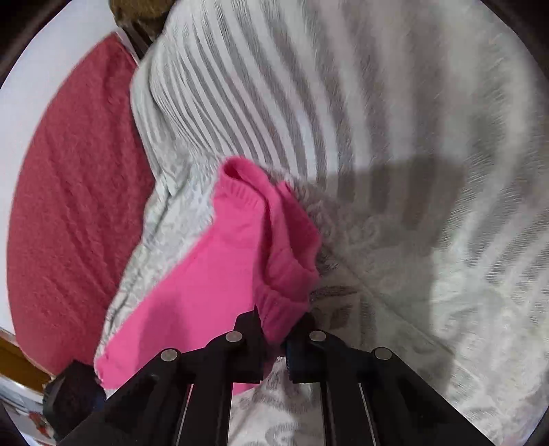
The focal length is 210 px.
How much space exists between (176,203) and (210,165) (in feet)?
0.555

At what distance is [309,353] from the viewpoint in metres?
0.073

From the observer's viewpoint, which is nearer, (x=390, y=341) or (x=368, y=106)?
(x=368, y=106)

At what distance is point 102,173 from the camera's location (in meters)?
0.342

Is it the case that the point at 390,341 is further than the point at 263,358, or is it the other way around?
the point at 390,341

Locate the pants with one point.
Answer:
[205, 274]

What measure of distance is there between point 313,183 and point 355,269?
0.224 ft

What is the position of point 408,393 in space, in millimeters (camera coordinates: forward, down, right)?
(46, 52, 44)

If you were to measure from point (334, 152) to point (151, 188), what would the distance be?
45.3 centimetres

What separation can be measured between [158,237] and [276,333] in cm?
42.4

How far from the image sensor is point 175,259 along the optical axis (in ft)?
1.118

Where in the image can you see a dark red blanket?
(69, 205)

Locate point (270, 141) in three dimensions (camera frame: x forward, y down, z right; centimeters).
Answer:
(14.9, -7.4, -0.3)

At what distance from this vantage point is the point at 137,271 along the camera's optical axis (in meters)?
0.420

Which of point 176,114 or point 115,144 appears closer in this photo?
point 176,114

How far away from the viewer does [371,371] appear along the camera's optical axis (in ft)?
0.198

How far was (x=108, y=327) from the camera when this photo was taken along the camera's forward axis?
434 mm

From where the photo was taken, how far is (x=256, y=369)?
0.067 m

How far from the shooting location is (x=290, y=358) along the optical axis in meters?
0.071
